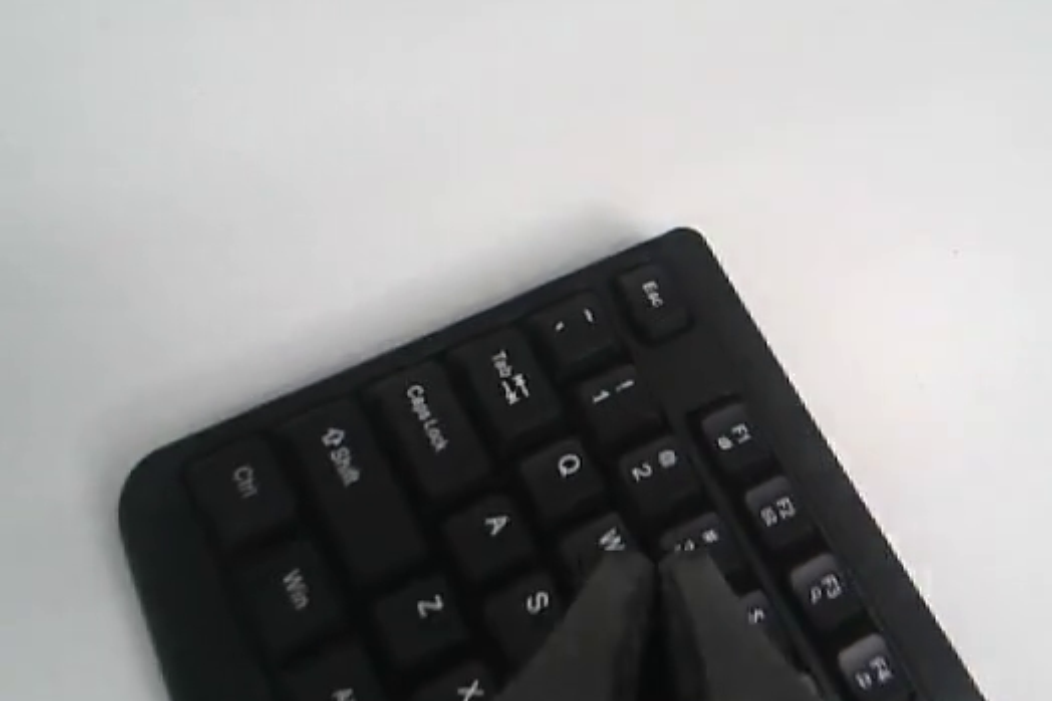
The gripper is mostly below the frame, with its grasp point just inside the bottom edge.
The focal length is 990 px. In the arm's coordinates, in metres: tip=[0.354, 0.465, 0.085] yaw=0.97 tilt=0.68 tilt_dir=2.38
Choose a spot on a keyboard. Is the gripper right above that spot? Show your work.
Keyboard: at (358, 553)
Spot straight below the gripper: (576, 697)
Gap right in the image ≈ -0.046 m
Gap up in the image ≈ 0.026 m
Image right, in the arm's axes = (cos(yaw), sin(yaw)) = (cos(0.97), sin(0.97)) = (0.565, 0.825)
Image up, in the arm's axes = (-sin(yaw), cos(yaw)) = (-0.825, 0.565)
Move = gap right × image right + gap up × image up = -0.046 × (0.565, 0.825) + 0.026 × (-0.825, 0.565) = (-0.047, -0.023) m
Goal = tip + move = (0.354, 0.465) + (-0.047, -0.023) = (0.307, 0.442) m
Length of the move = √((-0.047)² + (-0.023)²) = 0.052 m
Lined up (within 0.02 m)? 0.052 ≥ 0.02, so no
